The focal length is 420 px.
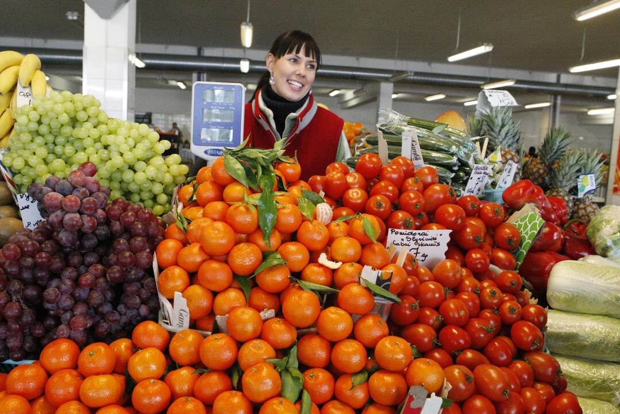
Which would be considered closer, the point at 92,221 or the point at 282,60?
the point at 92,221

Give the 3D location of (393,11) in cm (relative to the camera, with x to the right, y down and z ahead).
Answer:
(169, -395, 855)

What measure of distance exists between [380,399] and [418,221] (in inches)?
27.0

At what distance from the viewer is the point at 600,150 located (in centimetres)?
1702

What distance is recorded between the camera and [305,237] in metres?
1.20

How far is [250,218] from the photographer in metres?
1.15

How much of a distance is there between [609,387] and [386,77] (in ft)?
33.8

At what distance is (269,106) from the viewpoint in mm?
2566

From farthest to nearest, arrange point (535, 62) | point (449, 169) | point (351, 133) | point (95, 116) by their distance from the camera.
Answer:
1. point (535, 62)
2. point (351, 133)
3. point (449, 169)
4. point (95, 116)

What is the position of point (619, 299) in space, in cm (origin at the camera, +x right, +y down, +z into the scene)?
(128, 38, 175)

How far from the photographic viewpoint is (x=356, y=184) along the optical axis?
59.2 inches

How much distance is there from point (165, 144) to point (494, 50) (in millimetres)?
11715

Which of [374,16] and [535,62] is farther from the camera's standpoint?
[535,62]

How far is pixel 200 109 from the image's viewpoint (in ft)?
6.28

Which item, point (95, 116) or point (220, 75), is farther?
point (220, 75)

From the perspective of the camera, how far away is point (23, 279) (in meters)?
1.12

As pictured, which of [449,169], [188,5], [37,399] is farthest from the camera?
[188,5]

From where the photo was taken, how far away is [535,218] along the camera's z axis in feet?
5.41

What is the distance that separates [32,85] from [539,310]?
242cm

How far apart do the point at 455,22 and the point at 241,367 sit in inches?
383

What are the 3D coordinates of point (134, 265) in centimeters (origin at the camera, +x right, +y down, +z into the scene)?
(-48, 16, 116)

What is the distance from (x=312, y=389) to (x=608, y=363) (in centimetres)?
146

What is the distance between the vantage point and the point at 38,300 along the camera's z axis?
3.70 feet
